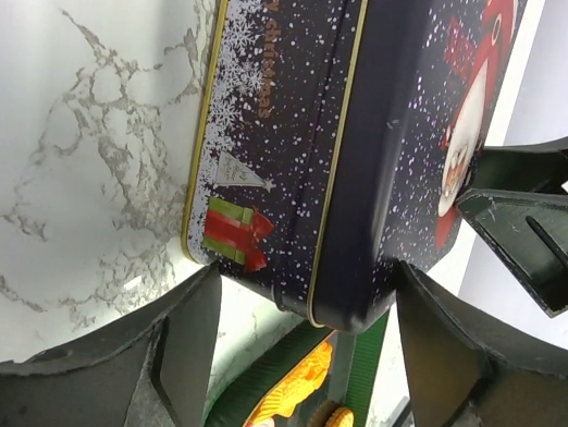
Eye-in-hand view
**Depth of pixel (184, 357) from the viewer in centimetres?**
Roughly 10.5 centimeters.

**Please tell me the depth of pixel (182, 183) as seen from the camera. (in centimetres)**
Roughly 14.8 centimeters.

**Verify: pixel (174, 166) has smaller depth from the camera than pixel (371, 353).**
Yes.

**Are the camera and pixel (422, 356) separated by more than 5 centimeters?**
Yes.

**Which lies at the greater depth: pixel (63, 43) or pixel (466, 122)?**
Pixel (466, 122).

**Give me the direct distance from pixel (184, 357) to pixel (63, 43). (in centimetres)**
Roughly 8.1 centimeters.

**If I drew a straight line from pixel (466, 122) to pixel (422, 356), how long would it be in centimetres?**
Roughly 10.7 centimeters.

